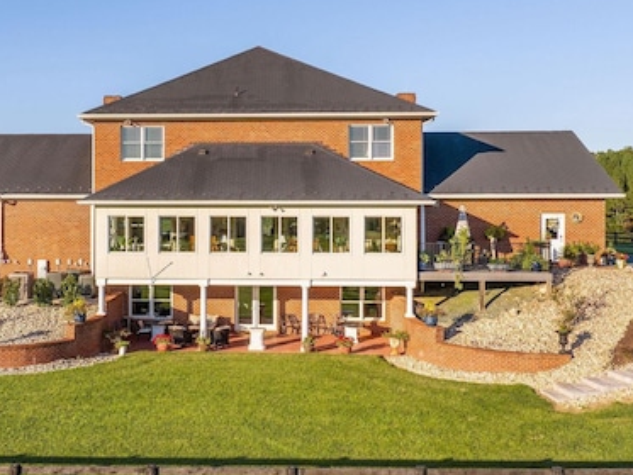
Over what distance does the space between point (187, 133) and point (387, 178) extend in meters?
8.71

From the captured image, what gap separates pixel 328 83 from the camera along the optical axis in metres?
24.5

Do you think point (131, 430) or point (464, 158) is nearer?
point (131, 430)

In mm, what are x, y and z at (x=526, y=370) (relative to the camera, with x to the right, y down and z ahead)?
(6368, 4046, 17083)

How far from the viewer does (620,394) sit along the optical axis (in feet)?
48.2

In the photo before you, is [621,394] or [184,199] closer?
[621,394]

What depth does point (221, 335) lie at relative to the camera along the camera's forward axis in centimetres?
1962

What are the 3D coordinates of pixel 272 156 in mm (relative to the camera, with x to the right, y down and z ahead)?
(-1827, -3294, 22581)

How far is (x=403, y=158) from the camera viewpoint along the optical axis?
23.5m

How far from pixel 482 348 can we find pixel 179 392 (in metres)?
9.49

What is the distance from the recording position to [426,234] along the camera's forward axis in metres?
25.4

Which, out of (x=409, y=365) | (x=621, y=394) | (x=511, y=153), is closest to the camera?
(x=621, y=394)

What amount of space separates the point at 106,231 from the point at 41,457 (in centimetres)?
1075

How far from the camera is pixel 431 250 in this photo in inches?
930

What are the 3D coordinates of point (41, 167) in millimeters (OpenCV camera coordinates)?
(-13221, -3391, 26066)

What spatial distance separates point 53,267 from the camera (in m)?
24.7

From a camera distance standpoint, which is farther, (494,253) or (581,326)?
(494,253)

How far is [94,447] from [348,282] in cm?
1102

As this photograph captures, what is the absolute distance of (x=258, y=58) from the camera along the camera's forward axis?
85.0 feet

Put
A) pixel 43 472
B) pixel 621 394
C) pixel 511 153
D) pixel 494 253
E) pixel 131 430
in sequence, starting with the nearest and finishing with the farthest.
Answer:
pixel 43 472, pixel 131 430, pixel 621 394, pixel 494 253, pixel 511 153

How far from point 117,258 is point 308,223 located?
7.20 metres

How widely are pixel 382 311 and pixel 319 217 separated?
5171 mm

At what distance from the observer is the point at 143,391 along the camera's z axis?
14.9 metres
